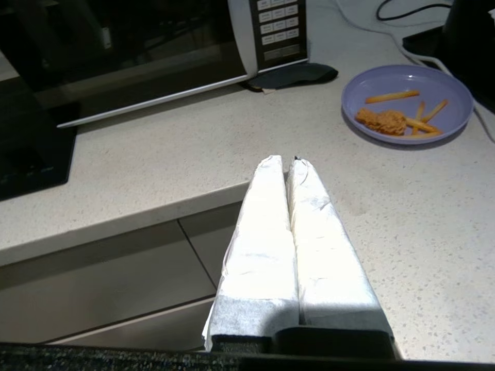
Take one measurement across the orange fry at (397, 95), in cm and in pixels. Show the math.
True size: about 9.2 cm
Opposite edges: (365, 101), (419, 92)
Apparent size = sqrt((419 - 365)^2 + (101 - 92)^2) = 55 px
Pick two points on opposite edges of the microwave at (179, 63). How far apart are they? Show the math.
True size: about 46.3 cm
Opposite edges: (10, 63), (294, 63)
Apparent size = 294 - 10 = 284 px
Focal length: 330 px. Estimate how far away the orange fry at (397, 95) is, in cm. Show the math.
Distance from the camera = focal length * true size / apparent size = 330 * 9.2 / 55 = 55.2 cm
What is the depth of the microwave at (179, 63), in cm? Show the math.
Distance from the camera = focal length * true size / apparent size = 330 * 46.3 / 284 = 53.8 cm
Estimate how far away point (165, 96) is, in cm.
60.4
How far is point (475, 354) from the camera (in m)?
0.317
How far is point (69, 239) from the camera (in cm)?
51.2
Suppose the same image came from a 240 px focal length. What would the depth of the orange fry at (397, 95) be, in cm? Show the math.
Distance from the camera = focal length * true size / apparent size = 240 * 9.2 / 55 = 40.1 cm
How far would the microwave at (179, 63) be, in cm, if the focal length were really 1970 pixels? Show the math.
Distance from the camera = focal length * true size / apparent size = 1970 * 46.3 / 284 = 321.2 cm
